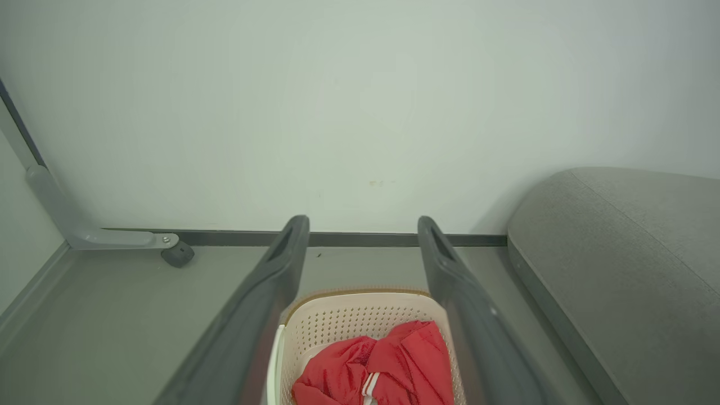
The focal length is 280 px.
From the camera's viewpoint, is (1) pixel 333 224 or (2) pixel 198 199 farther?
(1) pixel 333 224

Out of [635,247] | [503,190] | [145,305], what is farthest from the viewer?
[503,190]

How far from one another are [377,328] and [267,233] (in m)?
0.351

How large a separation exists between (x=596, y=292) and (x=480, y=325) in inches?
23.42

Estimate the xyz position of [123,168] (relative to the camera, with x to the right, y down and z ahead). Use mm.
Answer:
(-478, -94, 517)

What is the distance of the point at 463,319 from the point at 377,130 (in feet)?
1.694

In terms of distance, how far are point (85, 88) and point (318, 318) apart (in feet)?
1.824

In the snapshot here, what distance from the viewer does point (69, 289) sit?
520 mm

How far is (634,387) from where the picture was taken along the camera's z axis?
41.5cm

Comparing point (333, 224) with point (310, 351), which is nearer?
point (310, 351)

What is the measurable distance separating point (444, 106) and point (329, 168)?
0.266 metres

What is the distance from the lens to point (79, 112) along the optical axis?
44.1 centimetres

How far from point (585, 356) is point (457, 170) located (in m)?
0.458

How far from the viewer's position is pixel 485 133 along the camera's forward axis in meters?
0.584

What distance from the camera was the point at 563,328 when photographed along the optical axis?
1.846 feet

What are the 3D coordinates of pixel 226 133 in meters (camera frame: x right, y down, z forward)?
(-0.260, -0.156, 0.508)

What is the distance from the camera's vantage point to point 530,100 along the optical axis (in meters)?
0.549

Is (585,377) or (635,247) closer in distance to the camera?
(635,247)

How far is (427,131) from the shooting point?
1.851ft

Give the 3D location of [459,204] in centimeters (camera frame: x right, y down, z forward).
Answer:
(25.4, -2.8, 70.9)

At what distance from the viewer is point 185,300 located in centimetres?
55.4

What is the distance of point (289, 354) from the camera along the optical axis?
415 mm

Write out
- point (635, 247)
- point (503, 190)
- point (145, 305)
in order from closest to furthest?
point (635, 247) → point (145, 305) → point (503, 190)
